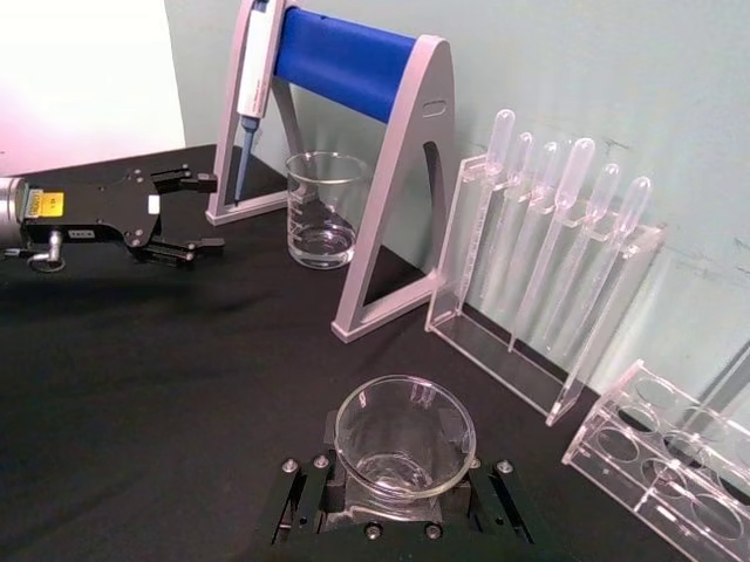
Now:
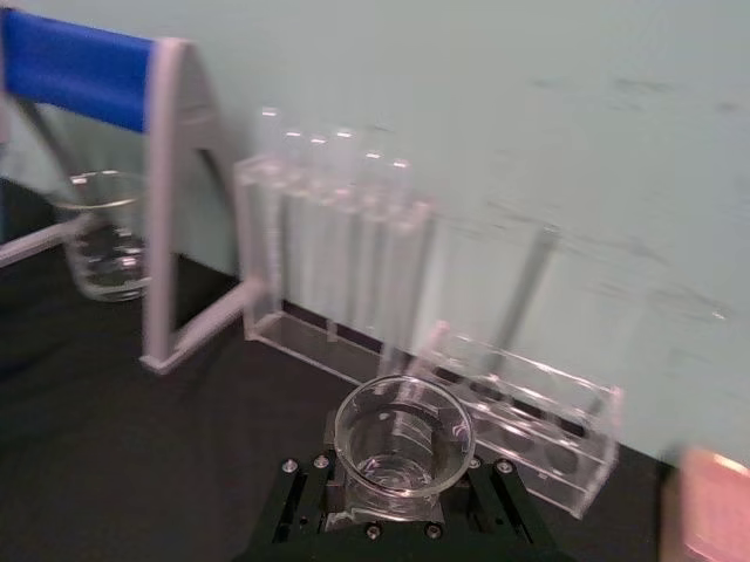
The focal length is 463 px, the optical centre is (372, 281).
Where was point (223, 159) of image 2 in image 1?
[443, 154]
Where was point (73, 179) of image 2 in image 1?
[306, 155]
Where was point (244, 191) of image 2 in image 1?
[460, 188]
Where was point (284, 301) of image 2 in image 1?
[464, 302]
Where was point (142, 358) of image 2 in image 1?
[333, 323]
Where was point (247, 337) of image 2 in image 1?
[427, 328]
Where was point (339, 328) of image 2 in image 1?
[515, 340]
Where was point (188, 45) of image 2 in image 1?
[442, 43]
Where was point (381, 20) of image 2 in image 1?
[653, 27]
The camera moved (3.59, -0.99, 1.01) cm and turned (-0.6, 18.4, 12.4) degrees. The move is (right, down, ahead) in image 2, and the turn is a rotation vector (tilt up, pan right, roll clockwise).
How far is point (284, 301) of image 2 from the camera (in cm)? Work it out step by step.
In image 1: (464, 302)
Lens distortion: small
With the camera's turn undone = (464, 302) rotated by (0.6, -18.4, -12.4) degrees = (317, 293)
Shift in x = 317 - 284 = 33 px
Pixels from centre = 317 - 372 = -55 px
Depth = (focal length * move right - pixels from centre * move ahead) / shift = (463 * 3.59 - (-55) * 1.01) / 33 = (1662.17 - (-55.55)) / 33 = 1717.72 / 33 = 52.1 cm
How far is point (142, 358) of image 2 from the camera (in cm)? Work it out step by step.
In image 1: (333, 323)
Lens distortion: small
With the camera's turn undone = (333, 323) rotated by (0.6, -18.4, -12.4) degrees = (186, 346)
Shift in x = 186 - 142 = 44 px
Pixels from centre = 186 - 372 = -186 px
Depth = (focal length * move right - pixels from centre * move ahead) / shift = (463 * 3.59 - (-186) * 1.01) / 44 = (1662.17 - (-187.86)) / 44 = 1850.03 / 44 = 42.0 cm
